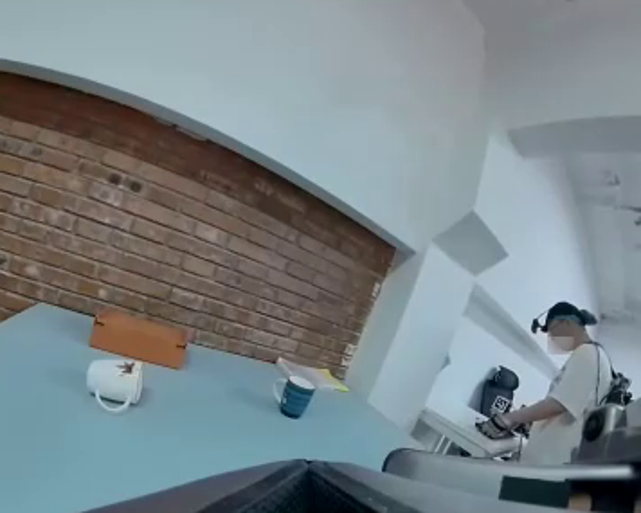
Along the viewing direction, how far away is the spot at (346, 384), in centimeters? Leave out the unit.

112.4

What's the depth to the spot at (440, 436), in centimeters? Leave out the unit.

144.2

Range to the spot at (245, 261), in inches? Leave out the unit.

36.9

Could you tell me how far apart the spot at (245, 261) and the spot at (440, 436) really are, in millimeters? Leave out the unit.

1632

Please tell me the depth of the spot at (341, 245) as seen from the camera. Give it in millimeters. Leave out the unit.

1126

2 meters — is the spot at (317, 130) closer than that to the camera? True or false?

True

